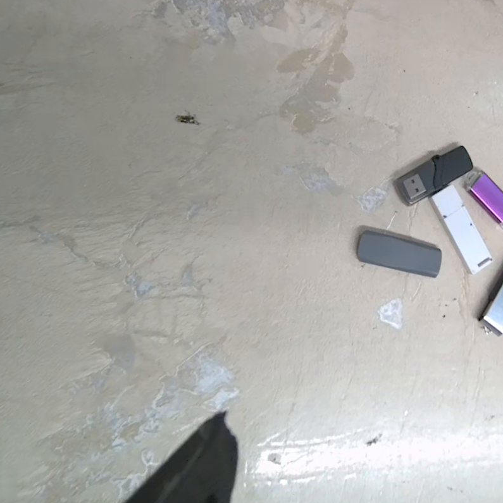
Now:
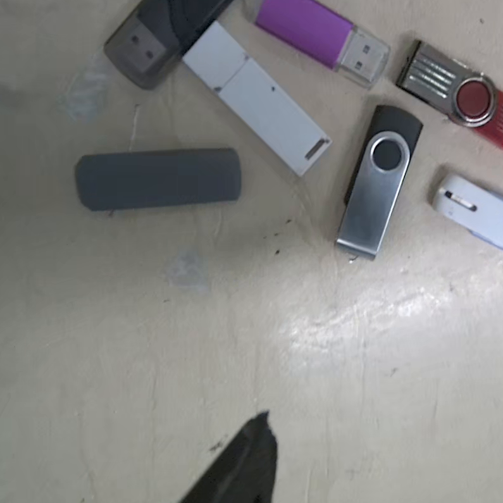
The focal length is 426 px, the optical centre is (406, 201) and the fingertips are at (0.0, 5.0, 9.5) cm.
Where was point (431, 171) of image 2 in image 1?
out of view
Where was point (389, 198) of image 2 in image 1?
out of view
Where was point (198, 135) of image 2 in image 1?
[421, 236]
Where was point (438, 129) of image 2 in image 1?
out of view
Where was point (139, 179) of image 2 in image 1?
[390, 250]
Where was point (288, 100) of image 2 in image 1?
[476, 232]
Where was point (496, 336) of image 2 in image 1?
out of view
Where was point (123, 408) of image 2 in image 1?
[325, 394]
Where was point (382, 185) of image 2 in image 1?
out of view
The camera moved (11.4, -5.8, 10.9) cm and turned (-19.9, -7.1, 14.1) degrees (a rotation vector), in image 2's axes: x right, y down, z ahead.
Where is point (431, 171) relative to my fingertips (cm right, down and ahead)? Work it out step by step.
Same point in image 1: out of view, so can't triangulate
Estimated depth ≈ 17.1 cm
Right of the camera = (x - centre x) × depth / focal length = (431 - 406) × 17.1 / 426 = 1.0 cm
Down from the camera = (y - centre y) × depth / focal length = (171 - 201) × 17.1 / 426 = -1.2 cm
Offset = (right, down, depth) - fingertips = (1.0, -1.2, 17.1) - (0.0, 5.0, 9.5) = (1.0, -6.2, 7.6) cm
Would the fingertips close on that exact spot? no
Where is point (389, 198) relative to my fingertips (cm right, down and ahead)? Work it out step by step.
Same point in image 1: out of view, so can't triangulate
Estimated depth ≈ 16.1 cm
Right of the camera = (x - centre x) × depth / focal length = (389 - 406) × 16.1 / 426 = -0.6 cm
Down from the camera = (y - centre y) × depth / focal length = (198 - 201) × 16.1 / 426 = -0.1 cm
Offset = (right, down, depth) - fingertips = (-0.6, -0.1, 16.1) - (0.0, 5.0, 9.5) = (-0.6, -5.1, 6.6) cm
Would the fingertips close on that exact spot? no
